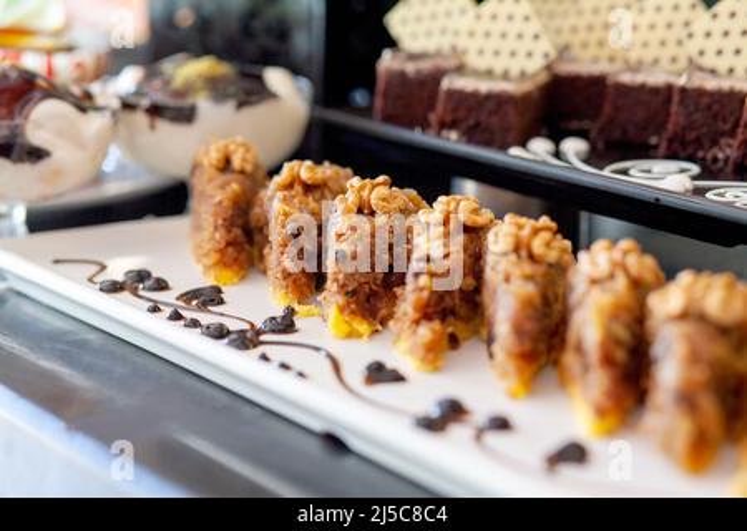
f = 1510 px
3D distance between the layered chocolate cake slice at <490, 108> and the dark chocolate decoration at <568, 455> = 13 inches
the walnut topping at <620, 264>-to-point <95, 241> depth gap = 8 inches
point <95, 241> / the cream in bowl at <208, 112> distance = 4 inches
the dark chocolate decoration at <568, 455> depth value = 19 inches
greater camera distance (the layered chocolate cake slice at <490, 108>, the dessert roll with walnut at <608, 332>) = the layered chocolate cake slice
